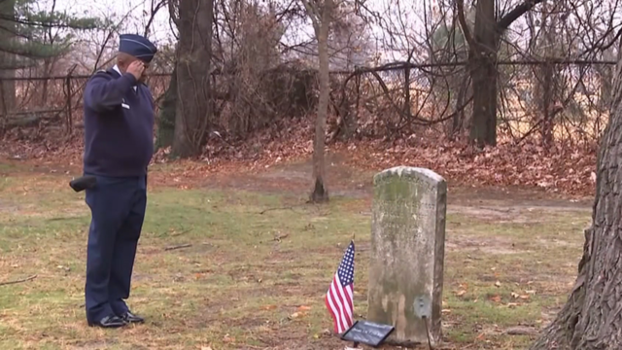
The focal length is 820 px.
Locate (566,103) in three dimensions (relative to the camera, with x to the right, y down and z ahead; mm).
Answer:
(5315, -1488, 17000)

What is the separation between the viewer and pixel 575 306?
3.89 m

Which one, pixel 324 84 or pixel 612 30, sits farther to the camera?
pixel 612 30

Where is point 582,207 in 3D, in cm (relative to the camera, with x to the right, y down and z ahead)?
(409, 49, 1227)

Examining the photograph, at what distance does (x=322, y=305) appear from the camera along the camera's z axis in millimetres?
6016

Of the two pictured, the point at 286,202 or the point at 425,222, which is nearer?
the point at 425,222

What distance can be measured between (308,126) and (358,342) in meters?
16.5

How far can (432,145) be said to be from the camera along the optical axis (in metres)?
18.6

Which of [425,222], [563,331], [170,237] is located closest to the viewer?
[563,331]

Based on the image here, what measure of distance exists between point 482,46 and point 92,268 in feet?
45.8

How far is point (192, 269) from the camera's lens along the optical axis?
7910 millimetres

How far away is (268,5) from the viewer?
20547 millimetres

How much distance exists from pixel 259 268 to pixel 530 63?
11.4 meters

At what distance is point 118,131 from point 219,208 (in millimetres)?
7443

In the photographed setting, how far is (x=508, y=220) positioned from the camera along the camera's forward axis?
36.4 feet

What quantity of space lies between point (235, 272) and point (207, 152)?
13265 mm

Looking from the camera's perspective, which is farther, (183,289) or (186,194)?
(186,194)

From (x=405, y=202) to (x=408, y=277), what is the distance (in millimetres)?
450

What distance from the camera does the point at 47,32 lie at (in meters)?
25.1

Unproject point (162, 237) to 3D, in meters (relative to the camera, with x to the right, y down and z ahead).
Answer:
(-1.81, 0.76, 9.95)

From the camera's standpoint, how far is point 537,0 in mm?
16938

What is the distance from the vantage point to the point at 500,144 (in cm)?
1795

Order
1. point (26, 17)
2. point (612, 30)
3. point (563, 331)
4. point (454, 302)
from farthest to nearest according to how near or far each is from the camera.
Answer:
1. point (26, 17)
2. point (612, 30)
3. point (454, 302)
4. point (563, 331)
